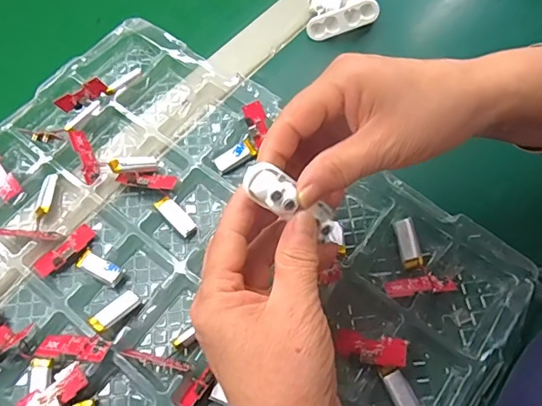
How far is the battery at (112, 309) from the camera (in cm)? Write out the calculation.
Edges: (93, 329), (137, 295)
Actual size: about 3.6 cm
Size in the image = sqrt((137 - 93)^2 + (329 - 295)^2) = 56 px
Focal length: about 480 px
Depth = focal length * actual size / size in the image = 480 * 3.6 / 56 = 30.9 cm
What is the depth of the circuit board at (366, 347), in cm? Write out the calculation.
Edges: (334, 344), (407, 356)
Actual size: about 4.6 cm
Size in the image = sqrt((407 - 334)^2 + (356 - 344)^2) = 74 px
Depth = focal length * actual size / size in the image = 480 * 4.6 / 74 = 29.8 cm
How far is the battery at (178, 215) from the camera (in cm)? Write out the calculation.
Edges: (158, 200), (193, 235)
Actual size: about 3.6 cm
Size in the image = sqrt((193 - 158)^2 + (235 - 200)^2) = 49 px
Depth = focal length * actual size / size in the image = 480 * 3.6 / 49 = 35.3 cm
